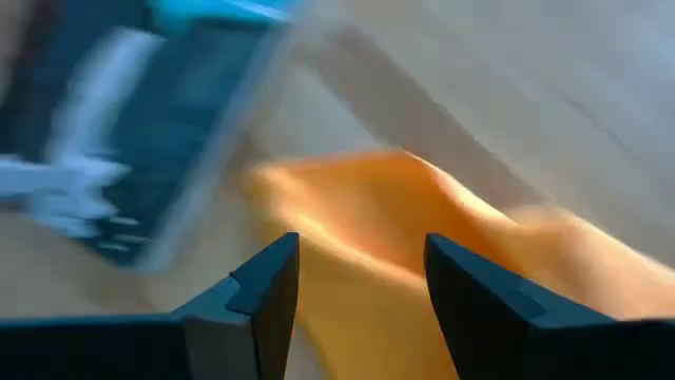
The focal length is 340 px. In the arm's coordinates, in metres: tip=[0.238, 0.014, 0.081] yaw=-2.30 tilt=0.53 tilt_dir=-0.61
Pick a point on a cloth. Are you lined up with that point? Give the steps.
Cloth: at (362, 204)
Going straight down, the gripper lands at: (367, 246)
Error right in the image: about -0.003 m
Error up in the image: about 0.026 m
Image right, in the arm's axes = (cos(yaw), sin(yaw)) = (cos(-2.30), sin(-2.30)) = (-0.666, -0.746)
Image up, in the arm's axes = (-sin(yaw), cos(yaw)) = (0.746, -0.666)
Move = error right * image right + error up * image up = -0.003 * (-0.666, -0.746) + 0.026 * (0.746, -0.666) = (0.021, -0.015) m
Target = tip + move = (0.238, 0.014) + (0.021, -0.015) = (0.259, -0.001) m
Length of the move = sqrt(0.021^2 + (-0.015)^2) = 0.026 m
Lined up (within 0.02 m)? 0.026 >= 0.02, so no
